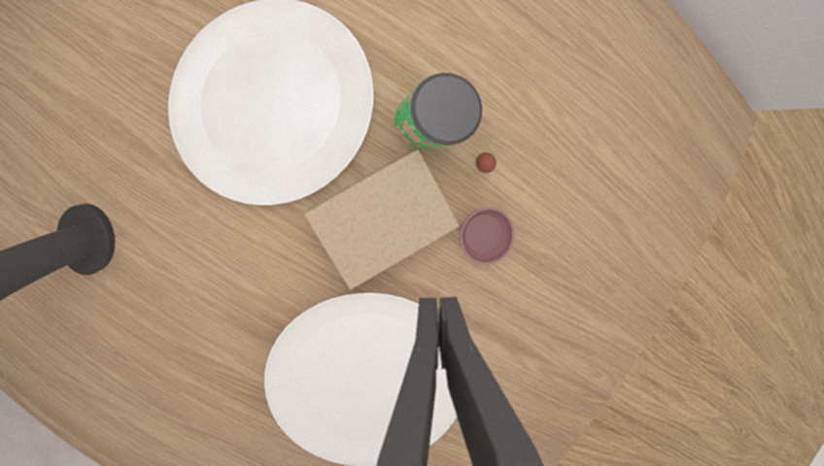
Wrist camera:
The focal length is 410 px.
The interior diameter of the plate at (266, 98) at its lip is 23.4 cm.
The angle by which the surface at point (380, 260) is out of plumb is 90°.
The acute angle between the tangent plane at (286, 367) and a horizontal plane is 20°.
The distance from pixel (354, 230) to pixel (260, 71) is 21.4 cm.
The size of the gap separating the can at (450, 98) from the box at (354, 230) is 0.5 cm.
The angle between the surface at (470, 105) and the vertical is 90°.
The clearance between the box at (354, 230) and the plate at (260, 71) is 1.4 cm.
